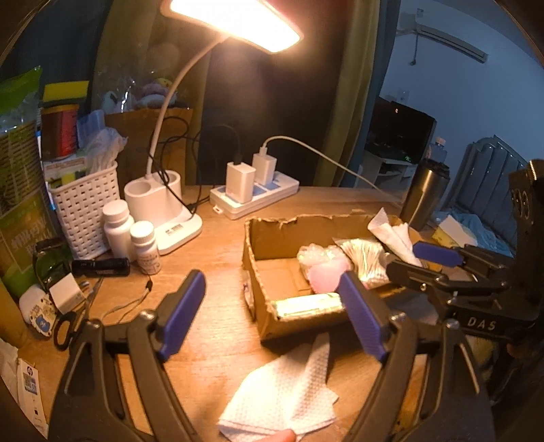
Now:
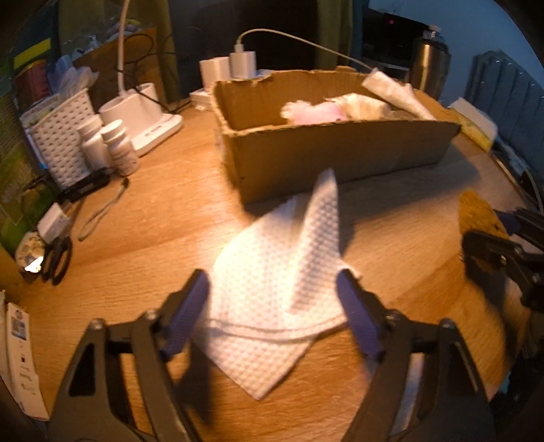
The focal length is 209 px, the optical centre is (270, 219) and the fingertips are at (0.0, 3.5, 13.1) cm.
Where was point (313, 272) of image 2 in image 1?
[307, 398]
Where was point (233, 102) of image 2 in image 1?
[259, 238]
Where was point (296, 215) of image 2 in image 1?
[301, 361]
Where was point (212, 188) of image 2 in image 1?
[234, 318]
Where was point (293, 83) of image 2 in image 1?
[312, 226]
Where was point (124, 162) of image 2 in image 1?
[149, 265]
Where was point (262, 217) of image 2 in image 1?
[276, 359]
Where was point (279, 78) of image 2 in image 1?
[302, 221]
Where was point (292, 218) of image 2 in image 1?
[298, 363]
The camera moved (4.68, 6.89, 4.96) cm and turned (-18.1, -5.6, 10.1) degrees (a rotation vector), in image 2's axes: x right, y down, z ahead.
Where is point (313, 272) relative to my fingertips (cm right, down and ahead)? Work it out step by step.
Same point in image 1: (307, 398)
Lens distortion: too large to triangulate
Estimated depth ≈ 11.8 cm
Right of the camera = (x − centre x) × depth ÷ focal length = (313 − 270) × 11.8 ÷ 209 = 2.4 cm
Down from the camera = (y − centre y) × depth ÷ focal length = (272 − 219) × 11.8 ÷ 209 = 3.0 cm
From the fingertips = (right, down, depth) − fingertips = (2.4, 3.0, 11.8) − (0.0, 3.5, 13.1) = (2.4, -0.5, -1.3) cm
If I closed now, would that point be between the fingertips? maybe
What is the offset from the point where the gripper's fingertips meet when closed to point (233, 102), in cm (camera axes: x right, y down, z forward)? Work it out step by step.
Same point in image 1: (259, 238)
Lens distortion: too large to triangulate
Estimated depth ≈ 19.5 cm
Right of the camera ≈ -3.9 cm
Down from the camera ≈ -12.6 cm
From the fingertips = (right, down, depth) − fingertips = (-3.9, -12.6, 19.5) − (0.0, 3.5, 13.1) = (-3.9, -16.1, 6.4) cm
If I closed now, would that point be between the fingertips? no
